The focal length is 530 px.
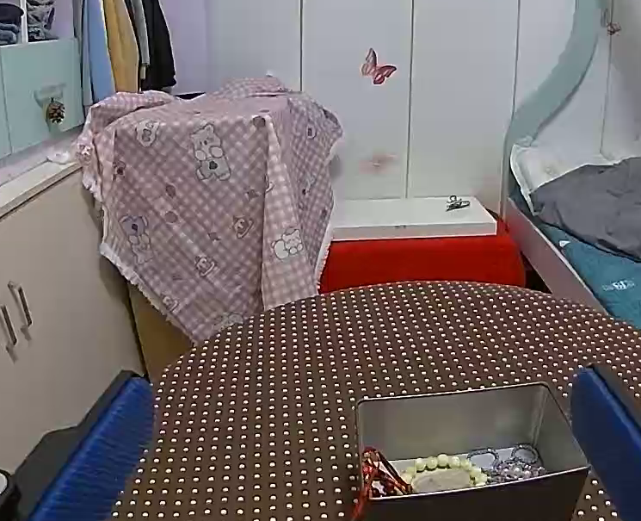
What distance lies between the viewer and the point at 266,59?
178.0cm

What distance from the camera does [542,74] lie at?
1.764 m

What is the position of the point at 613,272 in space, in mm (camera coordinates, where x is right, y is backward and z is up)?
(754, -1228, -41)

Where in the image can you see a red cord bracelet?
[374, 467]

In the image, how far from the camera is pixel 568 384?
453 mm

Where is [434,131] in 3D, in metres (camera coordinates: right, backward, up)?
(0.416, -1.874, 0.471)

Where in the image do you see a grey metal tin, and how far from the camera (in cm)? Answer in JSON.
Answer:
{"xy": [470, 518], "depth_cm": 28.7}

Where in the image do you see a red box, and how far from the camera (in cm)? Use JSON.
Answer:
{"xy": [419, 259], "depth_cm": 168.5}

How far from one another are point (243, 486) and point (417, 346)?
9.47 inches

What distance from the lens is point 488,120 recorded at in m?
1.848

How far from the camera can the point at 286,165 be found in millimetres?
1230

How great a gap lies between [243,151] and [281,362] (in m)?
0.766

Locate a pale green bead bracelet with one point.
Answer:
(440, 471)

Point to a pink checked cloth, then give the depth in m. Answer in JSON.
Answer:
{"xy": [212, 201], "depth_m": 1.233}

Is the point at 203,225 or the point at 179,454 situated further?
the point at 203,225

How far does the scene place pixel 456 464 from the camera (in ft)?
1.214

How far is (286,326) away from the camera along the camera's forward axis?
1.906ft

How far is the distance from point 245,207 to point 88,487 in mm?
1162

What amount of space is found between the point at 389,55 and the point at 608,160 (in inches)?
37.40

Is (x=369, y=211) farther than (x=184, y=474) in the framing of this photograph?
Yes

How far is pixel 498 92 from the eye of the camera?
180.4cm

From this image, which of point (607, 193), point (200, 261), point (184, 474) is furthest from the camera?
point (607, 193)
